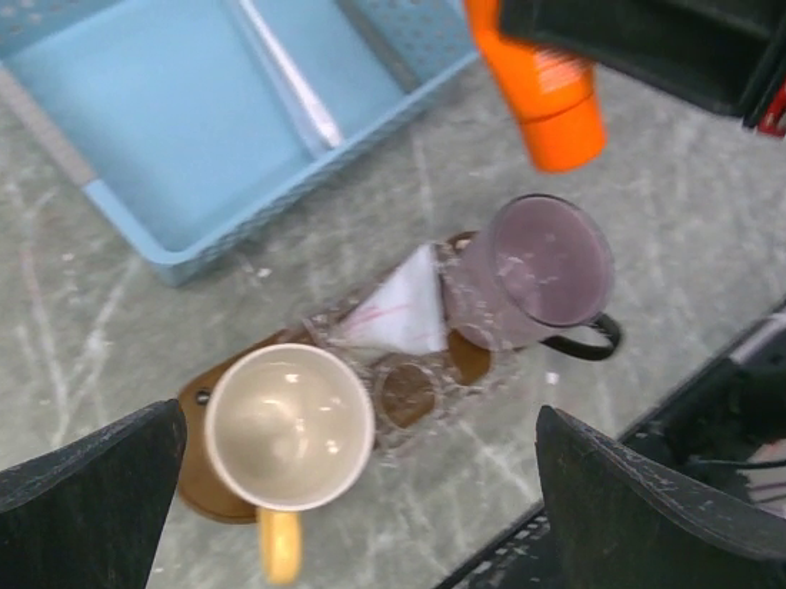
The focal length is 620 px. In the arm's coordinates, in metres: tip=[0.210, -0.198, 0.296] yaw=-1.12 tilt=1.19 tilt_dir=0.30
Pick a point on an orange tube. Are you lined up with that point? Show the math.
Orange tube: at (546, 77)
Going straight down, the gripper lands at: (249, 469)
Offset right in the image ≈ 0.068 m
Offset up in the image ≈ 0.122 m
Image right, in the arm's axes = (cos(yaw), sin(yaw)) = (cos(-1.12), sin(-1.12)) = (0.436, -0.900)
Image up, in the arm's axes = (-sin(yaw), cos(yaw)) = (0.900, 0.436)
Move = offset right · image right + offset up · image up = 0.068 · (0.436, -0.900) + 0.122 · (0.900, 0.436) = (0.139, -0.008) m
New position = tip + move = (0.210, -0.198) + (0.139, -0.008) = (0.349, -0.206) m
Distance to move = √(0.139² + (-0.008)²) = 0.139 m
Lined up (within 0.02 m)? 0.139 ≥ 0.02, so no
